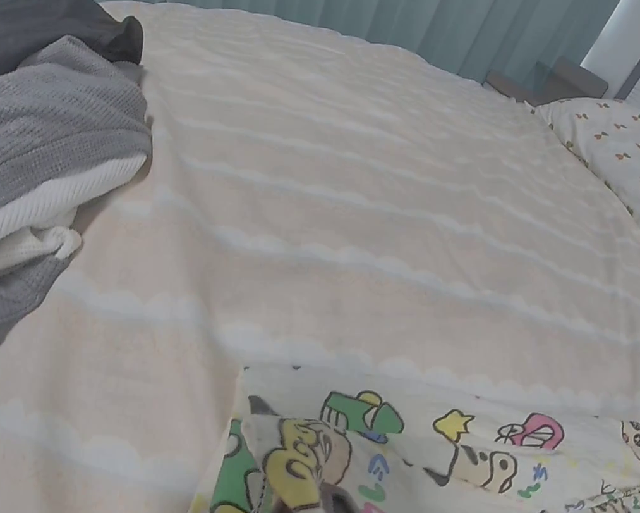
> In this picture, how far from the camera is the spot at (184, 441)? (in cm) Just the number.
11.8
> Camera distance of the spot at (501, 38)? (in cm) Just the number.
118.5
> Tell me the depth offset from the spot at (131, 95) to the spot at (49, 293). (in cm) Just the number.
-7.7
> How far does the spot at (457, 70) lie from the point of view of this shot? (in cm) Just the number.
129.9
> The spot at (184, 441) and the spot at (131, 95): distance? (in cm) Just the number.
25.0
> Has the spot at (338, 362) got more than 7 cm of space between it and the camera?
Yes.
